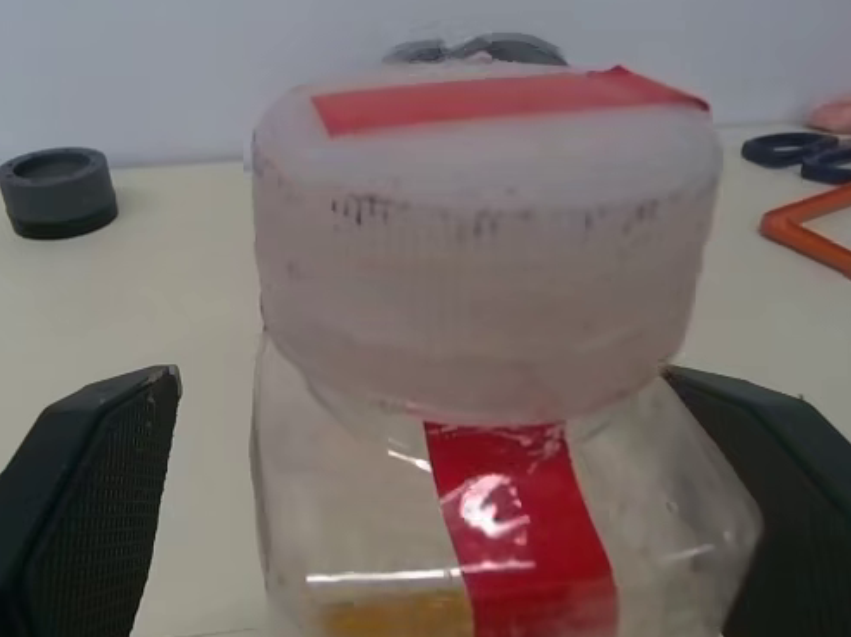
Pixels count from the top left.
Does the cap seen at 56,190 have a width larger than 1 in? -> yes
Estimate the camera's range to the cap seen at 56,190. No need to be exact. -> about 16 in
